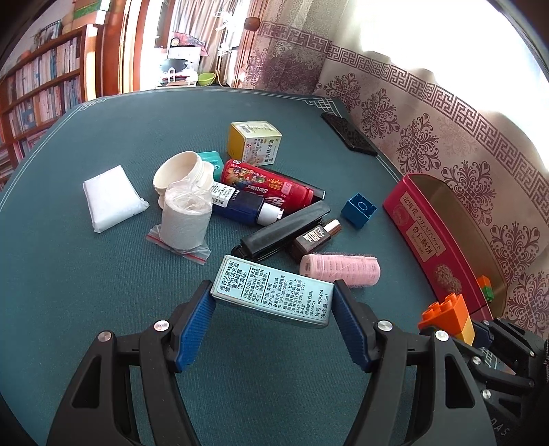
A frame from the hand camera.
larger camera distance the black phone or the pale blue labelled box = The black phone
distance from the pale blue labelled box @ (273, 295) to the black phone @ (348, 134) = 0.42 m
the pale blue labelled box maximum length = 0.06 m
